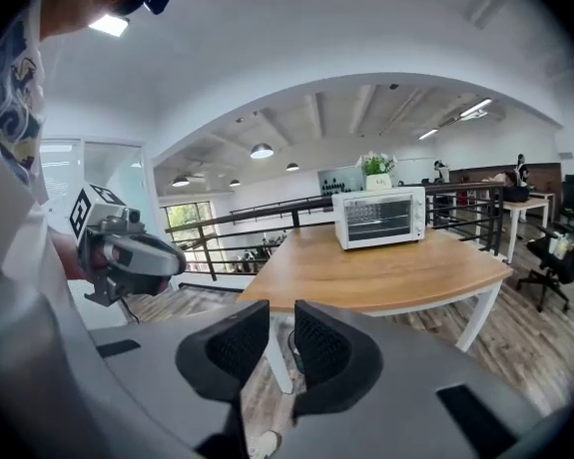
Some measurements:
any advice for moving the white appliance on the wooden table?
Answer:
Take the plant off the top first, then keep the appliance level and support it from underneath.
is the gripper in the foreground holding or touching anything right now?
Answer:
No, its black fingers are empty and not touching any object.
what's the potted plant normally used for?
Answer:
Decorating a room
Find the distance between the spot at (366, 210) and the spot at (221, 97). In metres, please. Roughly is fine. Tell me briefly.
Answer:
Looks like 2.2m.
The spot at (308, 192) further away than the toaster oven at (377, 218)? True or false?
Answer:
true
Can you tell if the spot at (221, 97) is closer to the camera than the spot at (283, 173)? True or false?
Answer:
true
